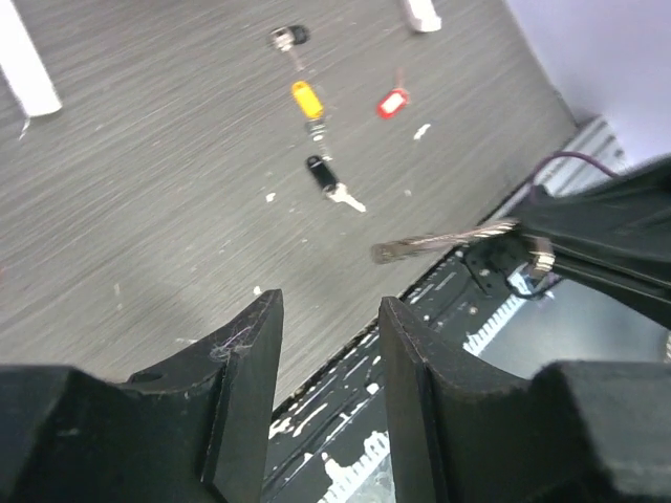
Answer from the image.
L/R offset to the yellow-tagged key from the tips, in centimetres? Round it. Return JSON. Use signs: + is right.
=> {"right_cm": -3}
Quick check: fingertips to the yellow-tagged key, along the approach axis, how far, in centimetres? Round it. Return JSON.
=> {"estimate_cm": 38}
